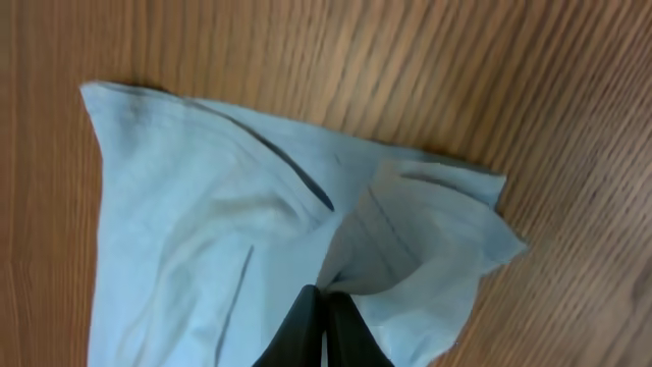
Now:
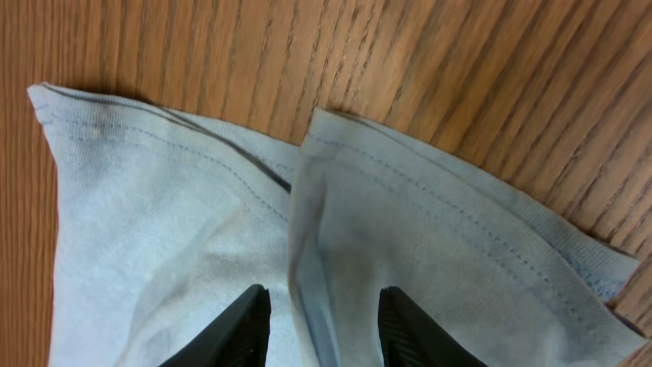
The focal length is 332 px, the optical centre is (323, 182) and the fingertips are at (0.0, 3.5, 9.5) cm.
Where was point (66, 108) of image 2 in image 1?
[111, 99]
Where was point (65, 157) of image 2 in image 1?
[106, 137]
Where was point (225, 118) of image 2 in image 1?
[224, 100]
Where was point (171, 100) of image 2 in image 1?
[184, 89]
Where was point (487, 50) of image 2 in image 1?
[397, 39]
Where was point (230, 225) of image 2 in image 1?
[231, 179]
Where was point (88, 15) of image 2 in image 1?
[122, 33]
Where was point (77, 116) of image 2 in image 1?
[118, 105]
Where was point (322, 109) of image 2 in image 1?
[292, 88]
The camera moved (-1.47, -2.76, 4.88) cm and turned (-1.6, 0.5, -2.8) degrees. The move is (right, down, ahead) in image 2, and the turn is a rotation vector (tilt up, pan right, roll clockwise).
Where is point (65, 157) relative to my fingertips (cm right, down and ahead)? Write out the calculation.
Same point in image 1: (106, 137)
Lens distortion: small
With the camera's turn undone = (106, 137) rotated by (1.6, -0.5, 2.8) degrees = (104, 116)
Shift in y = 116 − 157 = -41 px
Pixels from centre = 116 − 182 = -66 px
Depth = (focal length × move down − pixels from centre × move ahead) / shift = (332 × (-2.76) − (-66) × 4.88) / (-41) = (-916.32 − (-322.08)) / (-41) = -594.24 / (-41) = 14.5 cm
Right of the camera = (x − centre x) × depth / focal length = (65 − 323) × 14.5 / 332 = -11.3 cm
Down from the camera = (y − centre y) × depth / focal length = (157 − 182) × 14.5 / 332 = -1.1 cm
From the fingertips = (right, down, depth) − fingertips = (-11.3, -1.1, 14.5) − (0.0, 3.5, 9.5) = (-11.3, -4.6, 5.0) cm
Between the fingers? no
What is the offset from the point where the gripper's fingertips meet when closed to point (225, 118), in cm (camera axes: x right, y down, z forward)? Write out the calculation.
Same point in image 1: (224, 100)
Lens distortion: small
With the camera's turn undone = (224, 100) rotated by (1.6, -0.5, 2.8) degrees = (224, 85)
Shift in y = 85 − 118 = -33 px
Pixels from centre = 85 − 182 = -97 px
Depth = (focal length × move down − pixels from centre × move ahead) / shift = (332 × (-2.76) − (-97) × 4.88) / (-33) = (-916.32 − (-473.36)) / (-33) = -442.96 / (-33) = 13.4 cm
Right of the camera = (x − centre x) × depth / focal length = (225 − 323) × 13.4 / 332 = -4.0 cm
Down from the camera = (y − centre y) × depth / focal length = (118 − 182) × 13.4 / 332 = -2.6 cm
From the fingertips = (right, down, depth) − fingertips = (-4.0, -2.6, 13.4) − (0.0, 3.5, 9.5) = (-4.0, -6.1, 3.9) cm
Between the fingers? no
